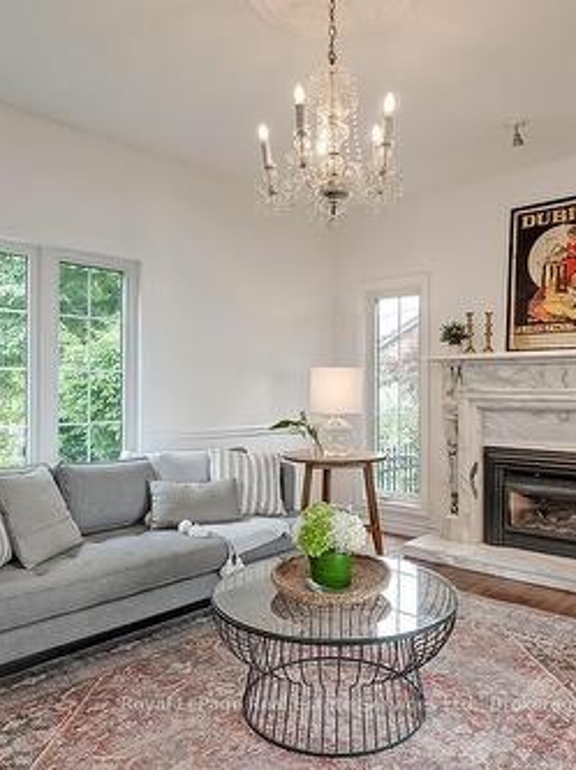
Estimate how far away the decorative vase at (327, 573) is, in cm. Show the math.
Edge pixels: (309, 570), (351, 570)
Real span: about 16.3 cm
Apparent span = 351 - 309 = 42 px
Focal length: about 620 px
Distance = focal length * real span / apparent span = 620 * 16.3 / 42 = 240.6 cm
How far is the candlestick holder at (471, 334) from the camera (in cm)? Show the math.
Edge pixels: (470, 311), (470, 352)
Real span: about 32.5 cm
Apparent span = 352 - 311 = 41 px
Distance = focal length * real span / apparent span = 620 * 32.5 / 41 = 491.5 cm
